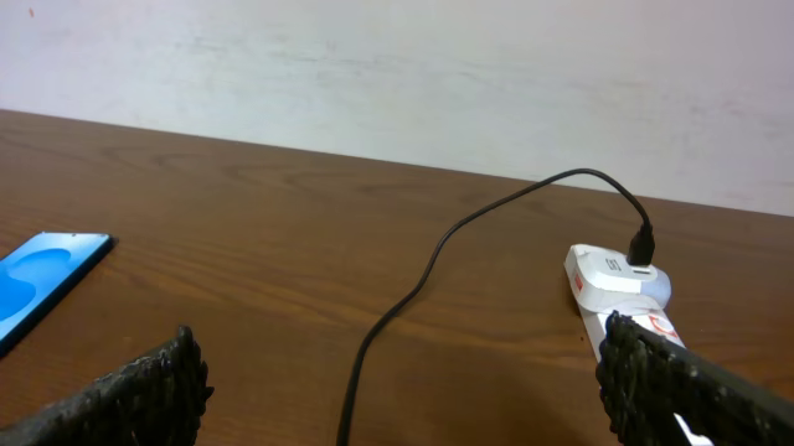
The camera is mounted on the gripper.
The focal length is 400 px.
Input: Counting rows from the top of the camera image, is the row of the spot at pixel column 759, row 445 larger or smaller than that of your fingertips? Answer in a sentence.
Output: The row number is larger for the spot at pixel column 759, row 445.
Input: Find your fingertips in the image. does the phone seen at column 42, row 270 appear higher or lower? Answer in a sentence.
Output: The phone seen at column 42, row 270 is higher in the image.
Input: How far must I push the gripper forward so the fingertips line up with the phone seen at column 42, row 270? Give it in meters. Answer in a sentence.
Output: The approach depth from the fingertips to the phone seen at column 42, row 270 is about 0.224m.
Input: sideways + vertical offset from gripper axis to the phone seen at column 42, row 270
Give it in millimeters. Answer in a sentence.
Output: To center the phone seen at column 42, row 270 on the tool axis, the gripper moves 308mm to the left and 113mm down.
